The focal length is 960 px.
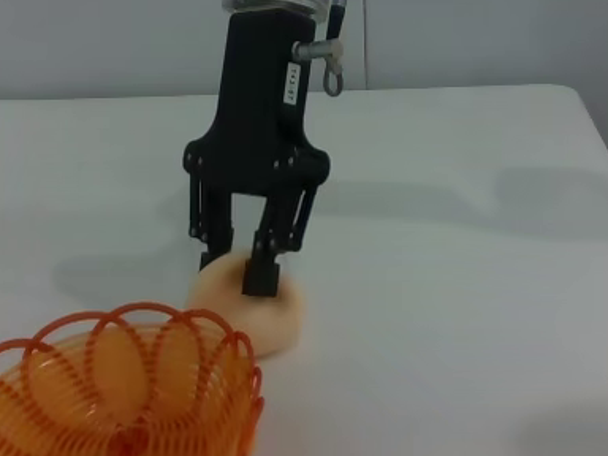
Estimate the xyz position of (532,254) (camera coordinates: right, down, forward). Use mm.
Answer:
(139, 16, 603)

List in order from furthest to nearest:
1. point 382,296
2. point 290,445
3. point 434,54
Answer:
point 434,54 > point 382,296 > point 290,445

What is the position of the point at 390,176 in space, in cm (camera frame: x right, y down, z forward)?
(6.5, -3.9, 73.0)

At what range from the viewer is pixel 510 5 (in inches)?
34.82

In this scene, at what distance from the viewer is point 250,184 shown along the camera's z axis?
47.8 centimetres

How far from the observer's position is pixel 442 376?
48.7 centimetres

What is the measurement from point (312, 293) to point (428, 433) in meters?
0.143

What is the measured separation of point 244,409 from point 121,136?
51.2cm

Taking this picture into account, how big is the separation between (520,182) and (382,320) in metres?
0.218

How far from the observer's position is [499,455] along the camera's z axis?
430mm

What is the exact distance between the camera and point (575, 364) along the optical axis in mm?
492

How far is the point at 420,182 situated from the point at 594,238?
14.0 centimetres

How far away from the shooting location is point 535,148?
768mm

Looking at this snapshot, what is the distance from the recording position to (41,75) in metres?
0.950

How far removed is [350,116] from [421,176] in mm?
158

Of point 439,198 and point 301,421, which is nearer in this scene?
point 301,421

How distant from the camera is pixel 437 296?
55.9 centimetres

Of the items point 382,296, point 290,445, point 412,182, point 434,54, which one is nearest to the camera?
point 290,445

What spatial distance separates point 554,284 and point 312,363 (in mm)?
159

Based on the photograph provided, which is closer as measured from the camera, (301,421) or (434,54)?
(301,421)

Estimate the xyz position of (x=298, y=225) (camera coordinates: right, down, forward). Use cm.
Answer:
(-0.3, -0.1, 49.9)

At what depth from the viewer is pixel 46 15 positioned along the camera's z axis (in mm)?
923

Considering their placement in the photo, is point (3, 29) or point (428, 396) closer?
point (428, 396)
